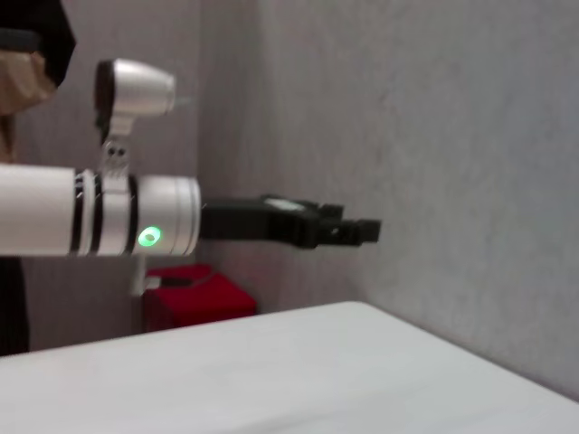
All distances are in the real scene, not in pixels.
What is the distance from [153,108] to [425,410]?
1.373 feet

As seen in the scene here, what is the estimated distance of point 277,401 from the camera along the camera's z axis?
0.57 metres

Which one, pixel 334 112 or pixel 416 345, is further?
pixel 334 112

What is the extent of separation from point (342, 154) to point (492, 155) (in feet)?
1.03

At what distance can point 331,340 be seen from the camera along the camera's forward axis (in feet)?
2.38

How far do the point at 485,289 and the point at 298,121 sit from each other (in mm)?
515

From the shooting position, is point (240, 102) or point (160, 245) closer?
point (160, 245)

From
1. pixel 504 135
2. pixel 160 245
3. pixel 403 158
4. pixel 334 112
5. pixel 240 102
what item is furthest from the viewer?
pixel 240 102

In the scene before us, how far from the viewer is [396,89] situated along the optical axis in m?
0.82

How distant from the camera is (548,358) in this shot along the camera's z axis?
2.100 feet

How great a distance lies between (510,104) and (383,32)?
0.27 meters

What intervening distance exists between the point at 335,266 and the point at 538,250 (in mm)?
403

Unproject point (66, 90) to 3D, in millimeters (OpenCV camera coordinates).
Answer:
(-577, -322, 1393)

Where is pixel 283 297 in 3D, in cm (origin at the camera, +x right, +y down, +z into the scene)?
(-2.5, 16.4, 113.7)

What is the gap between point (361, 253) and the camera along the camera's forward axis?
0.91 m

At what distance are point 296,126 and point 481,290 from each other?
51.8cm

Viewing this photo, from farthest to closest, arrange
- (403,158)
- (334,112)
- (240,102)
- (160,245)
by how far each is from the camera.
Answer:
(240,102) → (334,112) → (403,158) → (160,245)

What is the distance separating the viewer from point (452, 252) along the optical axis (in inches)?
29.16

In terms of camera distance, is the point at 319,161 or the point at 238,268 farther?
the point at 238,268

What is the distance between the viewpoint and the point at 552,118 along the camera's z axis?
61.3 cm

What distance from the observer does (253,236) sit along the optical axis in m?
0.41

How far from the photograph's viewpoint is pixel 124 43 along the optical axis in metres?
1.42

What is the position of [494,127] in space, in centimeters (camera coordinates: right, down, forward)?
(24.4, -11.1, 67.8)
